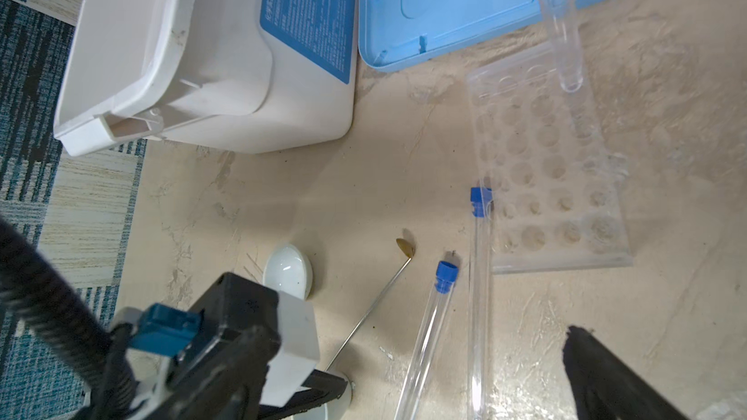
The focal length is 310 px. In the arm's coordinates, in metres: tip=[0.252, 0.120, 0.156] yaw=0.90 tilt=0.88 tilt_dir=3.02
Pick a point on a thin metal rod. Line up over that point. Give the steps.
Thin metal rod: at (380, 296)
Where the gripper would land: (522, 298)
Error right in the picture ≈ -0.123 m
Error up in the picture ≈ -0.006 m
Picture right, in the arm's axes = (cos(yaw), sin(yaw)) = (cos(0.90), sin(0.90)) = (0.622, 0.783)
Picture up, in the arm's axes = (-sin(yaw), cos(yaw)) = (-0.783, 0.622)
Move = error right × picture right + error up × picture up = -0.123 × (0.622, 0.783) + (-0.006) × (-0.783, 0.622) = (-0.072, -0.100) m
Target = tip + move = (0.252, 0.120) + (-0.072, -0.100) = (0.180, 0.020) m
Distance to move = √((-0.072)² + (-0.100)²) = 0.123 m
Lined up to begin with (within 0.02 m)? 0.123 ≥ 0.02, so no
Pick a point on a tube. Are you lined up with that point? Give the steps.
Tube: at (446, 272)
Where the gripper would land: (522, 298)
Error right in the picture ≈ -0.052 m
Error up in the picture ≈ 0.015 m
Picture right, in the arm's axes = (cos(yaw), sin(yaw)) = (cos(0.90), sin(0.90)) = (0.622, 0.783)
Picture up, in the arm's axes = (-sin(yaw), cos(yaw)) = (-0.783, 0.622)
Move = error right × picture right + error up × picture up = -0.052 × (0.622, 0.783) + 0.015 × (-0.783, 0.622) = (-0.044, -0.031) m
Target = tip + move = (0.252, 0.120) + (-0.044, -0.031) = (0.208, 0.089) m
Distance to move = √((-0.044)² + (-0.031)²) = 0.054 m
Lined up (within 0.02 m)? 0.054 ≥ 0.02, so no
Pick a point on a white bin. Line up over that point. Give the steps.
White bin: at (178, 69)
Where the gripper would land: (522, 298)
Error right in the picture ≈ -0.142 m
Error up in the picture ≈ 0.124 m
Picture right, in the arm's axes = (cos(yaw), sin(yaw)) = (cos(0.90), sin(0.90)) = (0.622, 0.783)
Picture up, in the arm's axes = (-sin(yaw), cos(yaw)) = (-0.783, 0.622)
Move = error right × picture right + error up × picture up = -0.142 × (0.622, 0.783) + 0.124 × (-0.783, 0.622) = (-0.185, -0.034) m
Target = tip + move = (0.252, 0.120) + (-0.185, -0.034) = (0.067, 0.086) m
Distance to move = √((-0.185)² + (-0.034)²) = 0.188 m
Lined up to begin with (within 0.02 m)? 0.188 ≥ 0.02, so no
